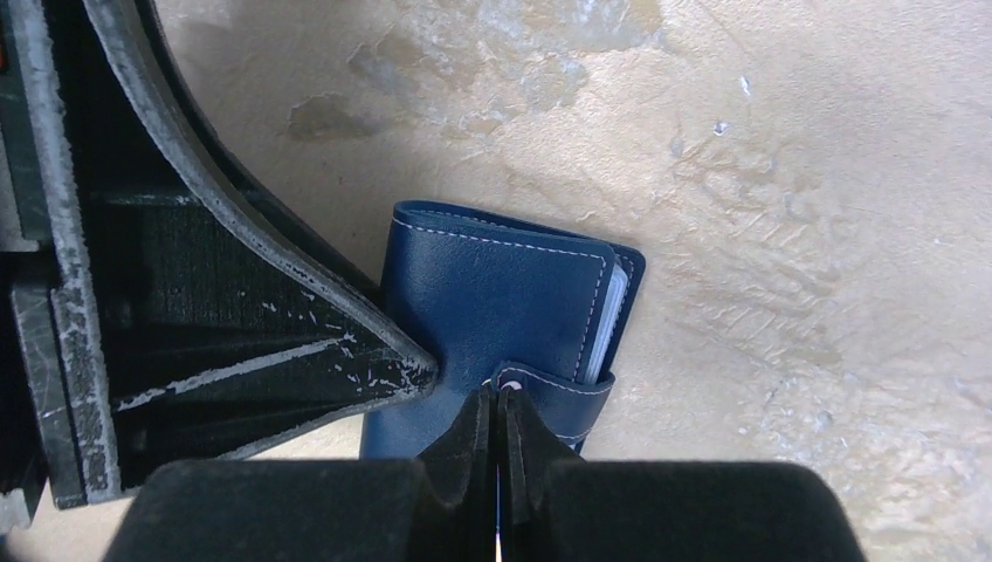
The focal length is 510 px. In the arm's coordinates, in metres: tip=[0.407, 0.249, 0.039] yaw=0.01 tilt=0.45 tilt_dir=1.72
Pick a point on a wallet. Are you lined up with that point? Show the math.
Wallet: pixel (508, 289)
Where the gripper would land: (503, 357)
Gap right in the image ~ 0.002 m
Gap up in the image ~ 0.034 m
Image right, in the arm's axes = (cos(yaw), sin(yaw)) = (cos(0.01), sin(0.01)) = (1.000, 0.010)
Image up, in the arm's axes = (-sin(yaw), cos(yaw)) = (-0.010, 1.000)
Move = gap right * image right + gap up * image up = 0.002 * (1.000, 0.010) + 0.034 * (-0.010, 1.000) = (0.002, 0.034) m
Goal = tip + move = (0.407, 0.249) + (0.002, 0.034) = (0.409, 0.283) m
Length of the move = sqrt(0.002**2 + 0.034**2) = 0.034 m
Lined up (within 0.02 m)? 0.034 >= 0.02, so no
